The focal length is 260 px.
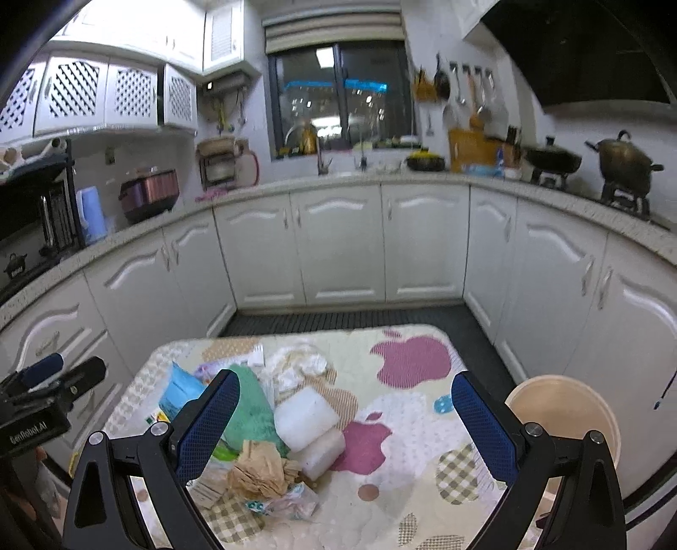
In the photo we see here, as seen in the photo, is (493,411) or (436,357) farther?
(436,357)

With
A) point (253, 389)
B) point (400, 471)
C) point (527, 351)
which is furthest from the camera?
point (527, 351)

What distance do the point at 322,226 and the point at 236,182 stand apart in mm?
931

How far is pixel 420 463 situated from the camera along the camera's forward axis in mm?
237

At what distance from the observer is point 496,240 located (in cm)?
95.3

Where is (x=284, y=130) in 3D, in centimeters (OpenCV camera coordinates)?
(-42.8, -130.3, 165.9)

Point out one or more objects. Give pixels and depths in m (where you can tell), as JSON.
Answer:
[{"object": "beige bin", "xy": [569, 417]}, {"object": "crumpled brown paper", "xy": [260, 468], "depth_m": 0.177}]

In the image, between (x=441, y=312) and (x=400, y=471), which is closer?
(x=400, y=471)

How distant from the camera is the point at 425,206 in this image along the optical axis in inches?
48.06

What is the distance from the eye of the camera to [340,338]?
1.505 feet

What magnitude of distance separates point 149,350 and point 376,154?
1.71m

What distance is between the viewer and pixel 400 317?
56.17 inches

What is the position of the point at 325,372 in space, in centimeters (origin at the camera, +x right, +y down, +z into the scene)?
(-2.3, 10.9, 38.9)

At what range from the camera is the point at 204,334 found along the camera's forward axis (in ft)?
3.96

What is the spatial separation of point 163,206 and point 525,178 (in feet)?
6.21

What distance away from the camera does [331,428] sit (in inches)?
9.85

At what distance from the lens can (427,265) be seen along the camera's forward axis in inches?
54.18

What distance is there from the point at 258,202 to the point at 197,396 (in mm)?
1230
